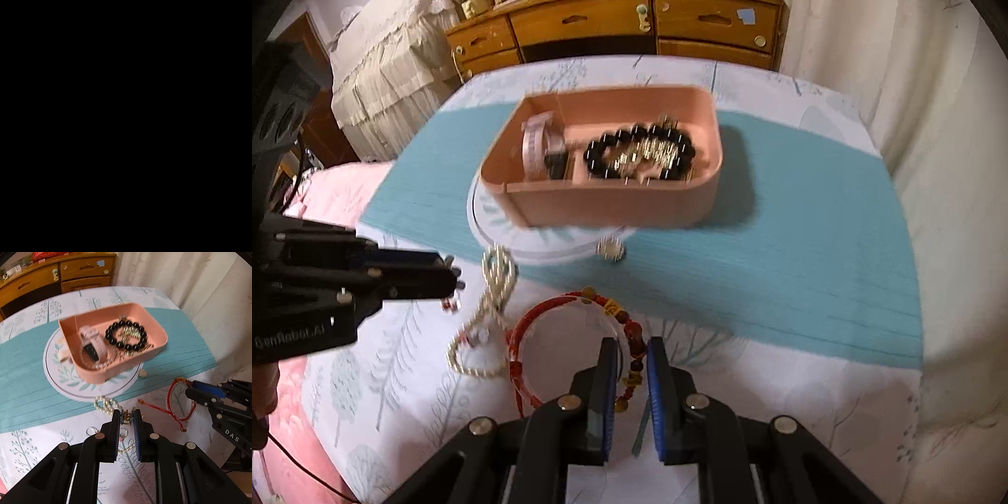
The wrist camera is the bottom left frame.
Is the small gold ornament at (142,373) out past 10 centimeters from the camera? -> Yes.
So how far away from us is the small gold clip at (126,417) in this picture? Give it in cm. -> 12.3
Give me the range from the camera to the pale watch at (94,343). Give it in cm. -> 16.1
